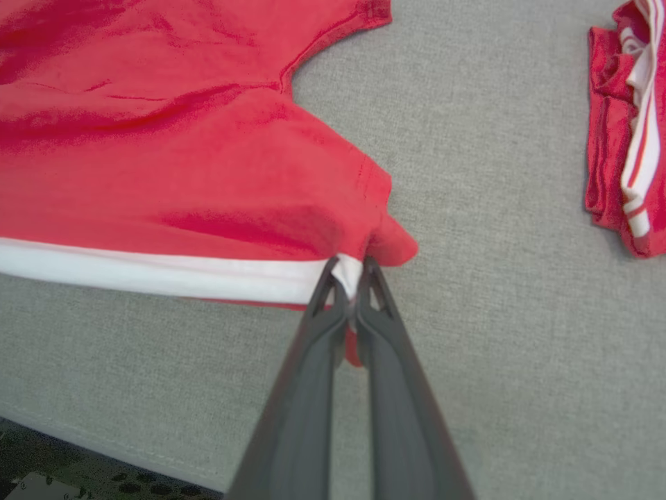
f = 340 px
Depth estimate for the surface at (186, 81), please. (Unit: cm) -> 21.9
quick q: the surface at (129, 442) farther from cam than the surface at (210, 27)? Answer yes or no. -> no
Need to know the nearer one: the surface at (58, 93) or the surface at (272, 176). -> surface at (272, 176)
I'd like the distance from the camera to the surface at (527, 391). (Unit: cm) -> 17.0
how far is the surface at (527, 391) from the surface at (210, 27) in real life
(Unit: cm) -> 29.5
